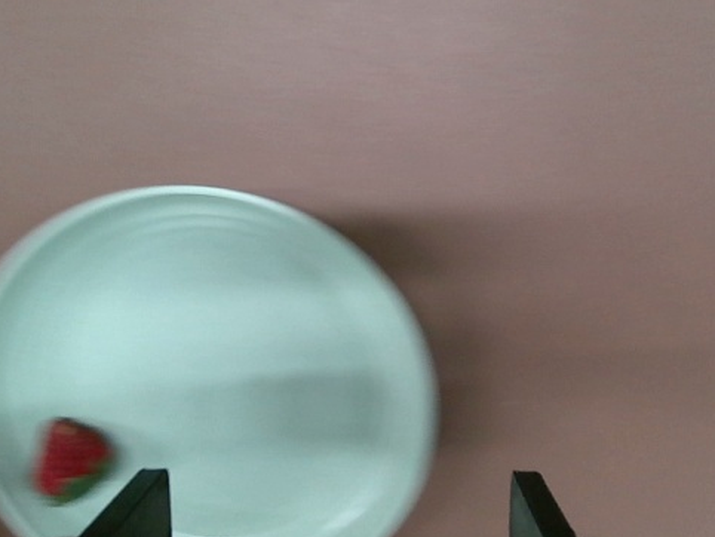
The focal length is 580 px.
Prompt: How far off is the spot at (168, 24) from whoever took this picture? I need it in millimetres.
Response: 238 millimetres

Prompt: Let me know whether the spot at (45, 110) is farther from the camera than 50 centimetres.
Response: No

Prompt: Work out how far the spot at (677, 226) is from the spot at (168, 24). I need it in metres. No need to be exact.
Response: 0.24 metres

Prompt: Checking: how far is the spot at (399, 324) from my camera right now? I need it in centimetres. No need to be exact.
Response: 24 centimetres

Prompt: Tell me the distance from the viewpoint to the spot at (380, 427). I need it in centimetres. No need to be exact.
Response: 26 centimetres

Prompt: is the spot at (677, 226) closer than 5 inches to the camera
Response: No

